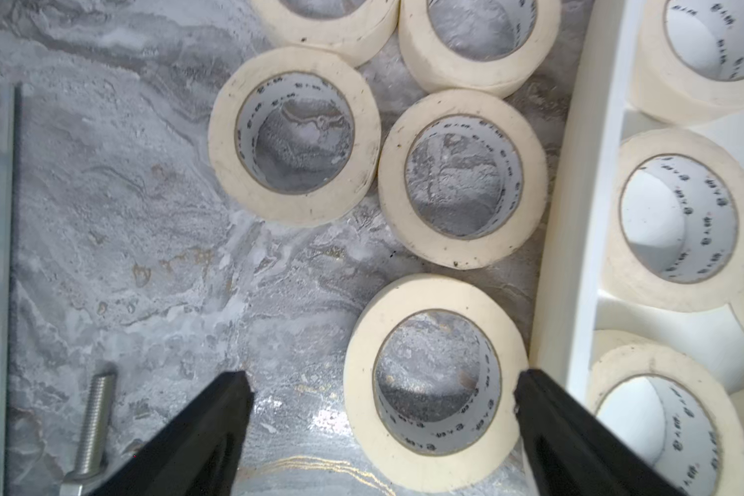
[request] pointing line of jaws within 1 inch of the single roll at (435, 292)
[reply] no
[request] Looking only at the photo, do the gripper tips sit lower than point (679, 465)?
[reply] no
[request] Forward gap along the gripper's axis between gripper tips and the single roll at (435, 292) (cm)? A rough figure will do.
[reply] 10 centimeters
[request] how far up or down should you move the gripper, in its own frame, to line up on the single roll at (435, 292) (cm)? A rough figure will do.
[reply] down: 6 centimeters
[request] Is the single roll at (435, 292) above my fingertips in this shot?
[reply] yes
